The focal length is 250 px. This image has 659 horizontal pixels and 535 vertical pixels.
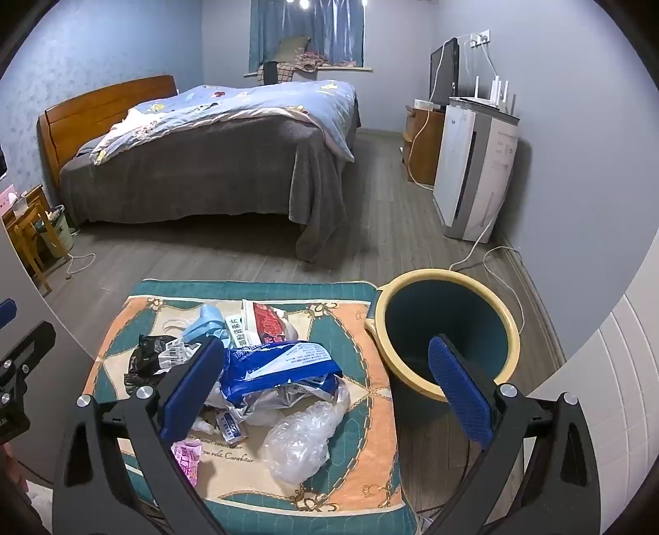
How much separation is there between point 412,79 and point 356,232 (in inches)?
102.95

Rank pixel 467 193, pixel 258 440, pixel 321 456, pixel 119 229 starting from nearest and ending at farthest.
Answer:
pixel 321 456, pixel 258 440, pixel 467 193, pixel 119 229

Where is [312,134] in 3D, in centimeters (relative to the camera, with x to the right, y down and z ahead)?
(-4.1, -41.1, 69.4)

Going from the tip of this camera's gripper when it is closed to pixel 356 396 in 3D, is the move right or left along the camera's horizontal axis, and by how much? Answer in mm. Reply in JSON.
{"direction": "right", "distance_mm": 37}

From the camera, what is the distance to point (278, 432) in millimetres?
233

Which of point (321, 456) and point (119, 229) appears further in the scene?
point (119, 229)

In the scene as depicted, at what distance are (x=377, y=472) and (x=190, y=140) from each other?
1064mm

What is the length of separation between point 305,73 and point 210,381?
338.2cm

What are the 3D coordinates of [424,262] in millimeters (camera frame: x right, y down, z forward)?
(366, -26, 893)

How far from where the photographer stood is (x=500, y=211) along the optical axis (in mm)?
947

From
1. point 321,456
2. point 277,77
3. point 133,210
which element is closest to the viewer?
point 321,456

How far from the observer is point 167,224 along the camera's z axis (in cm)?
111.0

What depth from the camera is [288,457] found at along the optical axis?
0.669 feet

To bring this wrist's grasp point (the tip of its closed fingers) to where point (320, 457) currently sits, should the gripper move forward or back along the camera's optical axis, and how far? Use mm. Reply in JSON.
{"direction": "forward", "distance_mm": 85}

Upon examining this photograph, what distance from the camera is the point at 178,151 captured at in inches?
30.93

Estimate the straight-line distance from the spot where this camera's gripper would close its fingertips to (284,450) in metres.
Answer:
0.179

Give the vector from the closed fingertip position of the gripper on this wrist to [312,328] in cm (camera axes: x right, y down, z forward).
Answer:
(-2.2, 5.6, 26.0)

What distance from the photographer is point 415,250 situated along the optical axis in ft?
3.104

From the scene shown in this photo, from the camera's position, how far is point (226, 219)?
1122 mm

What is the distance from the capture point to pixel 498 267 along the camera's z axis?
34.08 inches

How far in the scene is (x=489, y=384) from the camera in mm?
67

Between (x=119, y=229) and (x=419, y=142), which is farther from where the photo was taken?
(x=419, y=142)

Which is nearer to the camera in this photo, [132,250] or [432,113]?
[132,250]

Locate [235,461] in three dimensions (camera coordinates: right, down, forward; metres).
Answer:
(-0.112, 0.236, 0.229)

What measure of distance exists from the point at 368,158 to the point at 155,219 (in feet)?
5.338

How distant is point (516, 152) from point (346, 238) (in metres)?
0.858

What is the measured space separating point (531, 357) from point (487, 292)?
1.379ft
